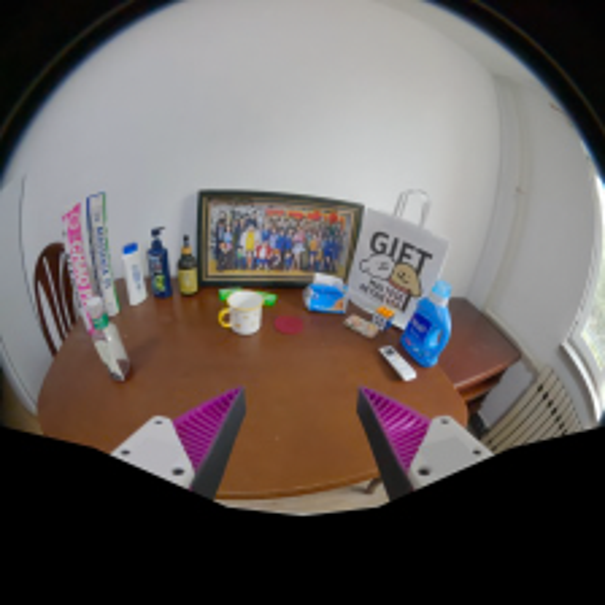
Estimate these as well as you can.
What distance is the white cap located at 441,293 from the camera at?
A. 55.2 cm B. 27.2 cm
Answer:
A.
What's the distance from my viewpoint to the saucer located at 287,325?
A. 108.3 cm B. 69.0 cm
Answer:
B.
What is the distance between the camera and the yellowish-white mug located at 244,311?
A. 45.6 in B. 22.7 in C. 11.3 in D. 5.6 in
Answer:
B.
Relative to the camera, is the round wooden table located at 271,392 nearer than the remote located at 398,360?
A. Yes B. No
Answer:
A.
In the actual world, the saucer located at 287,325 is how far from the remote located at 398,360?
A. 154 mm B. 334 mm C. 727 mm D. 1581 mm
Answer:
B.
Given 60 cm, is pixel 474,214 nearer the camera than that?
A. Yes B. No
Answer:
B.
